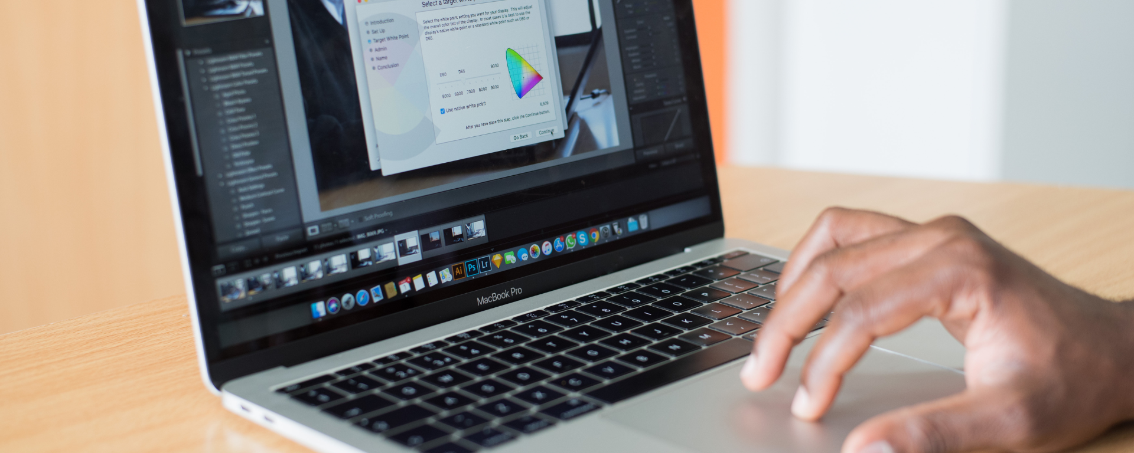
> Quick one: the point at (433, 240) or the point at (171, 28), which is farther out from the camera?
the point at (433, 240)
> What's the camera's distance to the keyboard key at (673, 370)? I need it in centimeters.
approximately 56 centimeters
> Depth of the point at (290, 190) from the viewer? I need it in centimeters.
approximately 58 centimeters
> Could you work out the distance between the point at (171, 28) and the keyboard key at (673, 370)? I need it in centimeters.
approximately 27 centimeters
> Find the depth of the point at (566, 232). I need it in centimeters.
approximately 68 centimeters
